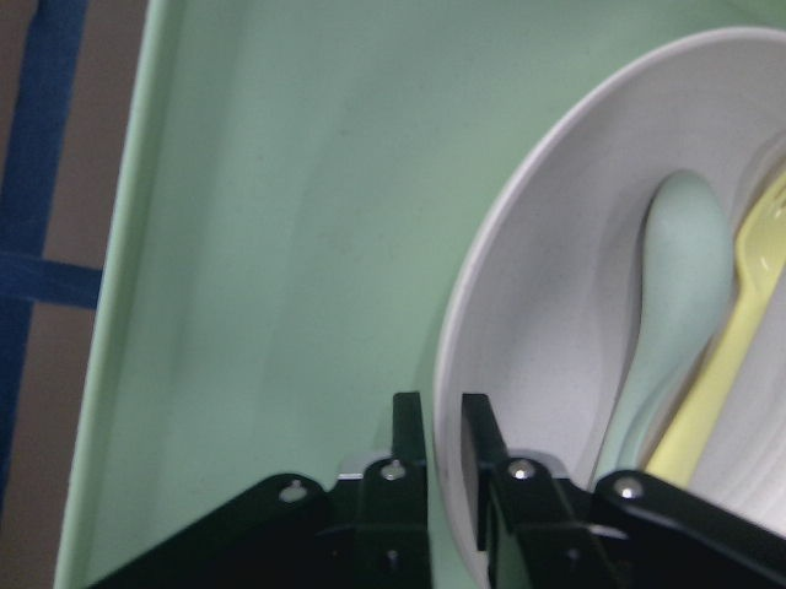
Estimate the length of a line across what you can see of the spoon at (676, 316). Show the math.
True size ≈ 8.9 cm
Edge pixels: (652, 434), (704, 180)
Size in the image = √((704 − 652)² + (434 − 180)²) = 259 px
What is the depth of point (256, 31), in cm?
13.3
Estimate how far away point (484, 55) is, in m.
0.155
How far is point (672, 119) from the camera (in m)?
0.173
